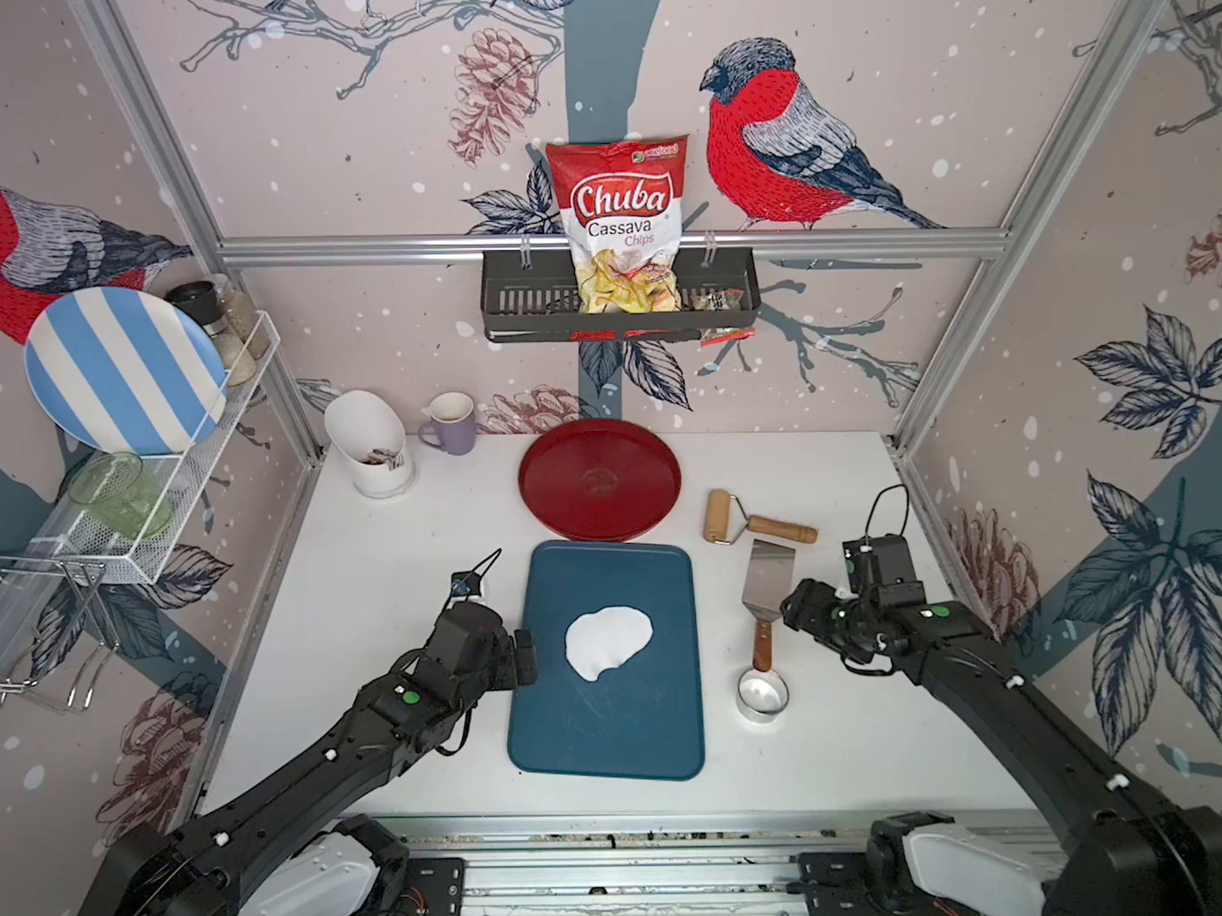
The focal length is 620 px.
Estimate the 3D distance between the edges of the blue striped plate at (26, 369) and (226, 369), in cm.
19.9
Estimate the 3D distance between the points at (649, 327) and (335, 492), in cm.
66.3
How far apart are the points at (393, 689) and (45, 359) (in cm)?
53.0
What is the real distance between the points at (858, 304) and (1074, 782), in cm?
84.4
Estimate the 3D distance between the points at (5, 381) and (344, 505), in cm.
55.4
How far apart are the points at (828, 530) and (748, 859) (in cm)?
56.0
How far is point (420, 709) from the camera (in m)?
0.594
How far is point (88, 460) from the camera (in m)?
0.720
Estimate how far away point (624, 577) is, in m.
1.033
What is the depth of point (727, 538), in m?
1.075
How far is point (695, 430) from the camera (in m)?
1.256
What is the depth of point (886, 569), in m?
0.653
